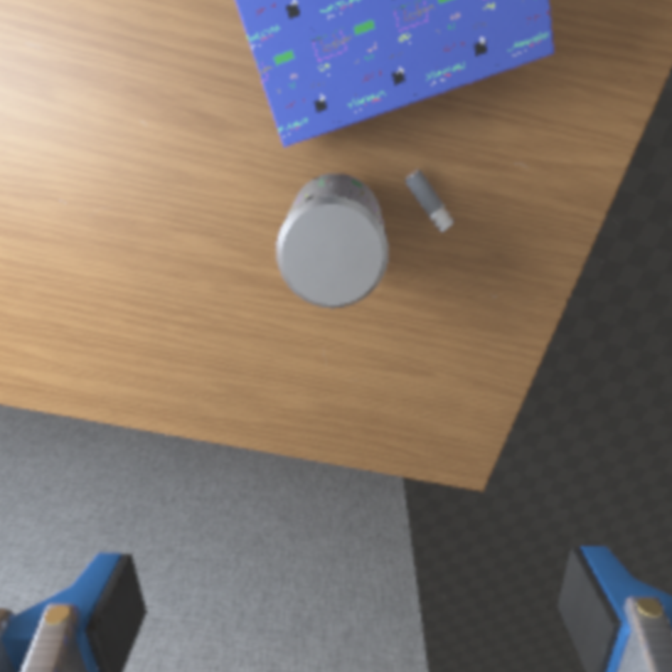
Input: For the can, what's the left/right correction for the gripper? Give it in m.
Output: Best guess: 0.009m left.
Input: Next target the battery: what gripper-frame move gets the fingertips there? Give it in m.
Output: Looks like 0.065m right, 0.043m up and 0.359m forward.
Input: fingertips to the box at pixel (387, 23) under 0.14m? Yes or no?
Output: no
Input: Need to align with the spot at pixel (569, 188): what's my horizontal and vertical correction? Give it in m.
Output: I'd say 0.179m right and 0.051m up.
